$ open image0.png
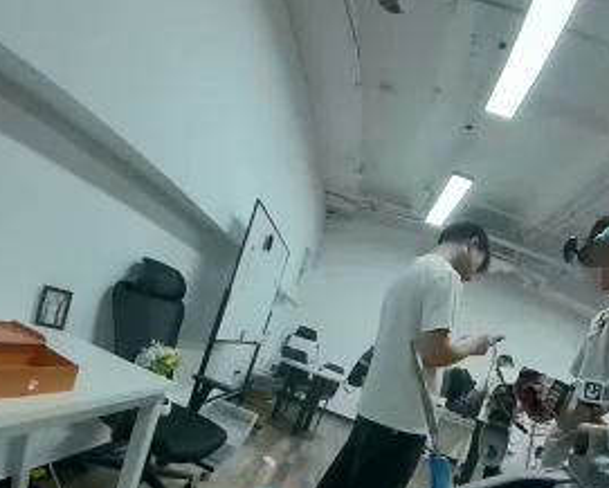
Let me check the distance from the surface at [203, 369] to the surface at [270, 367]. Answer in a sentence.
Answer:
A straight line from the surface at [203, 369] to the surface at [270, 367] would be 9.9 ft long.
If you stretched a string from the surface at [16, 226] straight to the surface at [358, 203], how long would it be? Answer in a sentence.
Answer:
The Euclidean distance from the surface at [16, 226] to the surface at [358, 203] measures 19.0 ft.
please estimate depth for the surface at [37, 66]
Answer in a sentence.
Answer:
Seen from the camera, the surface at [37, 66] lies at a depth of 2.8 ft.
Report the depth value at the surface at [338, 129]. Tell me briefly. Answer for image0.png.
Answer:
The scene depth at the surface at [338, 129] is 14.9 ft.
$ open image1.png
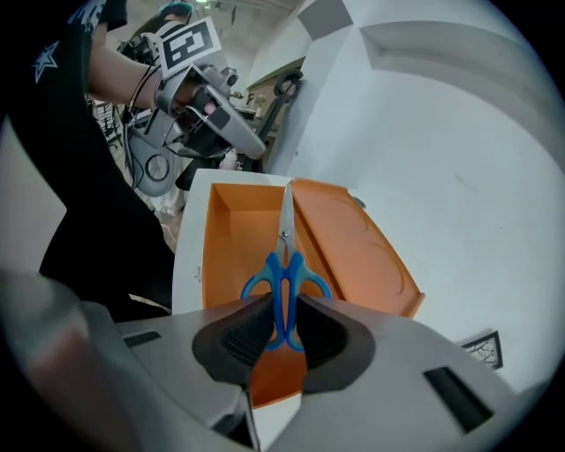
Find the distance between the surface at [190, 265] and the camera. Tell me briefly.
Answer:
The surface at [190, 265] sits 0.6 ft from the camera.
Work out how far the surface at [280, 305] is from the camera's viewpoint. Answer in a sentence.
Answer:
The camera is separated from the surface at [280, 305] by 0.3 ft.
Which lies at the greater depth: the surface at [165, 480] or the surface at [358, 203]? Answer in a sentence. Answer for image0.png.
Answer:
In terms of distance to the camera, between the surface at [165, 480] and the surface at [358, 203] the larger belongs to the surface at [358, 203].
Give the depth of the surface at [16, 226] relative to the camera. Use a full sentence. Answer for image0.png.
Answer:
The camera's distance to the surface at [16, 226] comes out to 3.2 ft.
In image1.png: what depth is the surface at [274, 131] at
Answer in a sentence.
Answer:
The surface at [274, 131] lies at roughly 3.1 ft from the camera.
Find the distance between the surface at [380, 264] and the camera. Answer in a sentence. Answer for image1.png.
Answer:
The estimated depth of the surface at [380, 264] from the camera is 0.6 ft.
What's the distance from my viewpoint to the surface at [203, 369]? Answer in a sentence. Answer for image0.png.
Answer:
The distance from the camera to the surface at [203, 369] is 7.2 ft.
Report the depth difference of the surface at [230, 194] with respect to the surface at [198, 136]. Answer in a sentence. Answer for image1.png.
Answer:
From the camera, the surface at [230, 194] is more distant than the surface at [198, 136] by 0.3 ft.
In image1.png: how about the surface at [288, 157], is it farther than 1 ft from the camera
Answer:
yep
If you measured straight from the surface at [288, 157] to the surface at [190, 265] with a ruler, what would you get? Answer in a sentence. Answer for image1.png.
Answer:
The vector from the surface at [288, 157] to the surface at [190, 265] has a length of 2.7 ft.
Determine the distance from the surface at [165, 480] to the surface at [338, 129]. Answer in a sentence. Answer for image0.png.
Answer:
distance from the surface at [165, 480] to the surface at [338, 129] is roughly 14.1 ft
